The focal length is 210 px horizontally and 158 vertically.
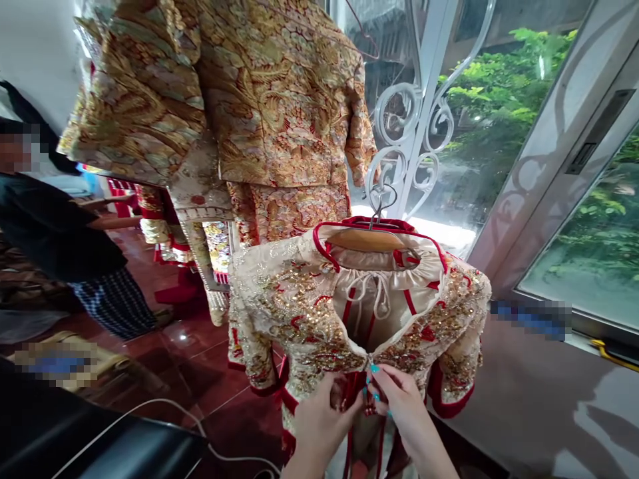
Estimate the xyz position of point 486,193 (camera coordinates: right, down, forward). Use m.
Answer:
(0.459, -0.170, 0.506)

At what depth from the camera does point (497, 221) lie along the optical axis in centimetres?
49.5

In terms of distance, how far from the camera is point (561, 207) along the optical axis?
15.04 inches

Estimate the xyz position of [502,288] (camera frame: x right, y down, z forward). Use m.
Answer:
(0.558, 0.204, 0.560)

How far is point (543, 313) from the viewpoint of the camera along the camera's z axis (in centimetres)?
47.7

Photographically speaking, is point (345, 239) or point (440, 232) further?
point (440, 232)

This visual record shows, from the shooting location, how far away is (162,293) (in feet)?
7.125

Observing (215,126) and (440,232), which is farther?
(440,232)

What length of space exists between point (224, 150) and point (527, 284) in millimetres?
887

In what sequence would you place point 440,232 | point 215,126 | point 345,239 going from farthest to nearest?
point 440,232
point 215,126
point 345,239

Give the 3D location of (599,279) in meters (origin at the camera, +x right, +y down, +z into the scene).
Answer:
(0.674, 0.132, 0.391)

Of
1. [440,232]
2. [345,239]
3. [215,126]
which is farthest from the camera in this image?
[440,232]

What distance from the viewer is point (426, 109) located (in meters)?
0.294

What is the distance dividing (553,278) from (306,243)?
66.6 cm

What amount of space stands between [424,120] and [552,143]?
32.4cm

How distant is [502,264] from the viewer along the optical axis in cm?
52.5

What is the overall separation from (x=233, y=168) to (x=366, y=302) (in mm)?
444

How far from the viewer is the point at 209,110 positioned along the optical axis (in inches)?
17.14

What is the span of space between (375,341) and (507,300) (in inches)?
20.27

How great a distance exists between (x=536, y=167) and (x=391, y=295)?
19.84 inches

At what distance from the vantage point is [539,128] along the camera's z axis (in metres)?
0.361

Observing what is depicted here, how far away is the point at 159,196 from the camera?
0.692m
